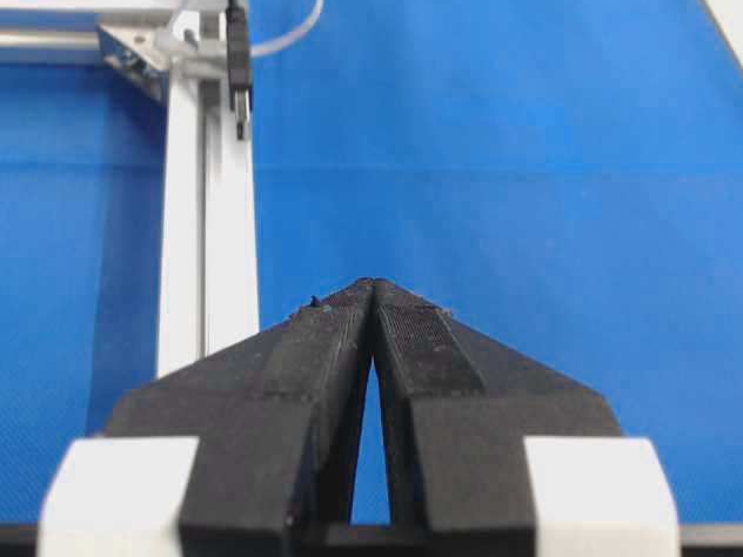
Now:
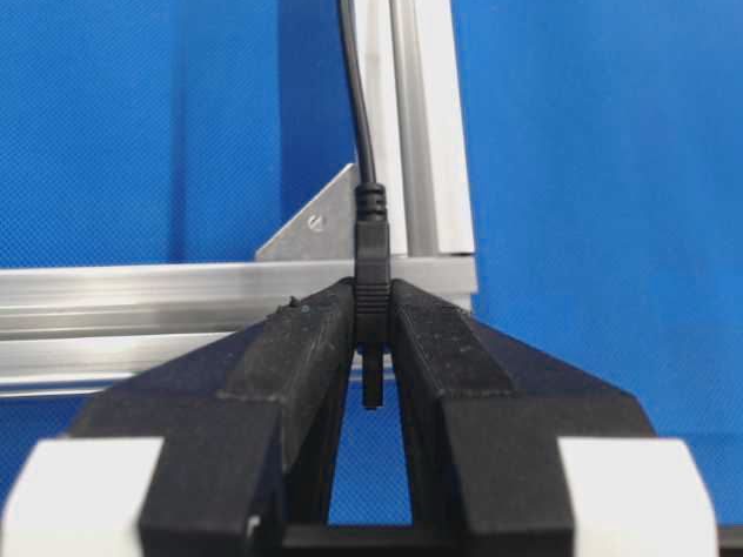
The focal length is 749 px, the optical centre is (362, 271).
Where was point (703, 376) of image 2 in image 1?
out of view
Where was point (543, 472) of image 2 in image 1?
on the gripper
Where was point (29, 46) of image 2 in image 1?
out of view
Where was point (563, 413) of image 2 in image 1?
on the gripper
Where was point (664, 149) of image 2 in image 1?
out of view
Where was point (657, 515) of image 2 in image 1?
on the gripper
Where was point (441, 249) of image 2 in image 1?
out of view
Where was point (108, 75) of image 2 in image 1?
out of view
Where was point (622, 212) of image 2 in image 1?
out of view
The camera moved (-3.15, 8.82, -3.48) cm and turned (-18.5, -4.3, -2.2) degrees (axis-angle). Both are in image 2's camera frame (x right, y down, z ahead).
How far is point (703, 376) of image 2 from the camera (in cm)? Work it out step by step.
Same point in image 1: out of view, so can't triangulate
Depth ~ 23.2 cm
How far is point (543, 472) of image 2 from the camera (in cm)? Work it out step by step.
Same point in image 1: it moves with the camera, so can't triangulate
Depth ~ 6.6 cm
